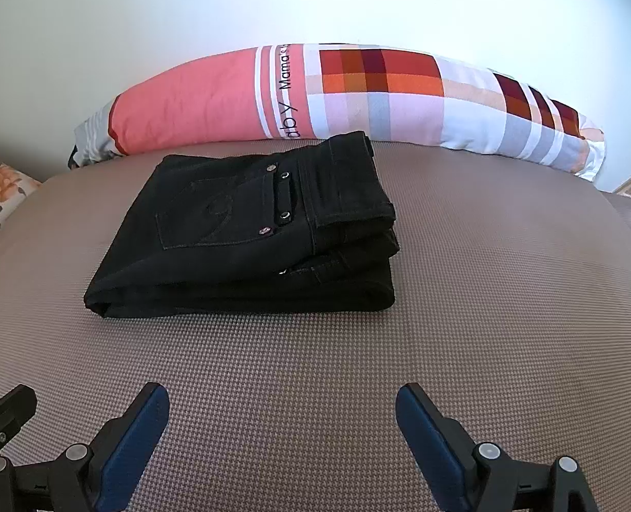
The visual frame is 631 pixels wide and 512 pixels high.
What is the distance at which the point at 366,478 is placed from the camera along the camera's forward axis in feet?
0.466

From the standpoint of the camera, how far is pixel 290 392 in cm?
18.4

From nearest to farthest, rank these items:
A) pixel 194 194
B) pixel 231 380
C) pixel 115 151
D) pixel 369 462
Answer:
pixel 369 462 < pixel 231 380 < pixel 194 194 < pixel 115 151

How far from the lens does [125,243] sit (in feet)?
0.855

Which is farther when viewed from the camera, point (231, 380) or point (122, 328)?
point (122, 328)

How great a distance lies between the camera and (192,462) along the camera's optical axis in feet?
0.483

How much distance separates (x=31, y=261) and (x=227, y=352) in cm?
34.0

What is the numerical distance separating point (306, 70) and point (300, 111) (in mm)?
64

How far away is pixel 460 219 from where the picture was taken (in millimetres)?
318

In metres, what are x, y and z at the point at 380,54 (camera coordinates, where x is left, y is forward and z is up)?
(-0.099, 0.386, 0.294)

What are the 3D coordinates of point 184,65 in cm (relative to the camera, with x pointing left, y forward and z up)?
(21.0, 44.1, 33.7)

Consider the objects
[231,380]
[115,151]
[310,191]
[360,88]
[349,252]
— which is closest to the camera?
[231,380]

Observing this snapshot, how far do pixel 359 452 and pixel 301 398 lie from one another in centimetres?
5.0

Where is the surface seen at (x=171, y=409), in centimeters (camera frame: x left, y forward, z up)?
(9.2, 17.2, -9.8)

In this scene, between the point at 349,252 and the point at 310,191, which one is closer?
the point at 349,252

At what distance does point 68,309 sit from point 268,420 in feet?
0.747

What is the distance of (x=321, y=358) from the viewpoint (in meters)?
0.202

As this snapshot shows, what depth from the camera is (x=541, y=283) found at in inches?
9.78

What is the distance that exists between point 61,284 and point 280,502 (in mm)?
310

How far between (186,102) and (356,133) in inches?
11.97

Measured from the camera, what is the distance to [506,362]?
0.192m

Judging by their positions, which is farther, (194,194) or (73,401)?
(194,194)

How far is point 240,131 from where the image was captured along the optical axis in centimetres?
46.2
